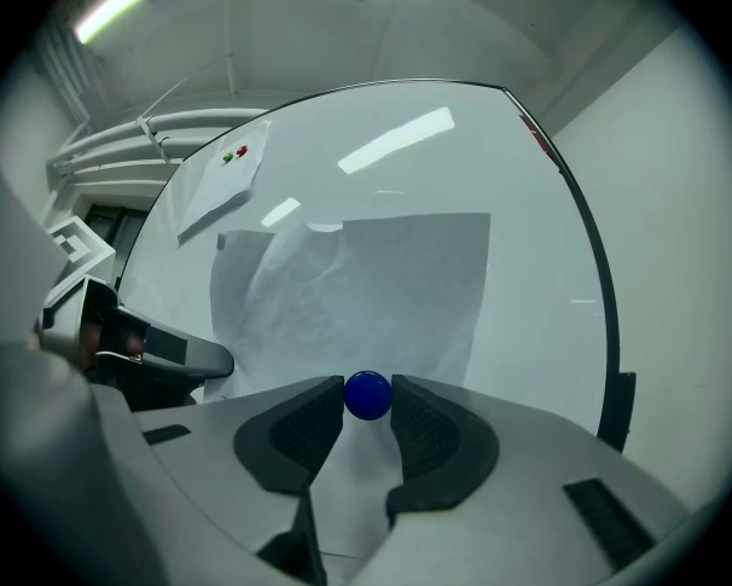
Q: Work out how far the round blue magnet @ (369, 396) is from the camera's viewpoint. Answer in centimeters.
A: 10
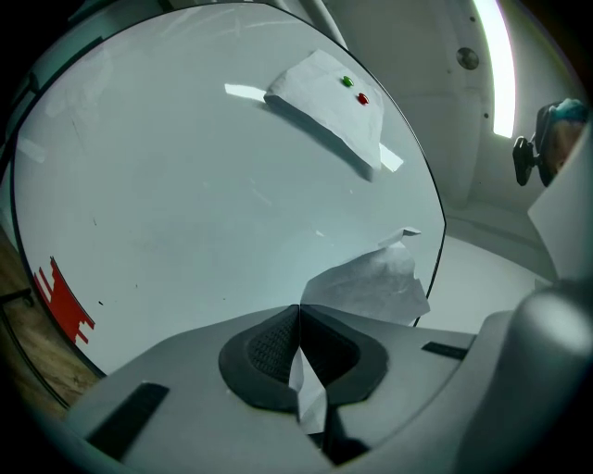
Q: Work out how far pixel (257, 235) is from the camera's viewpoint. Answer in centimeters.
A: 13
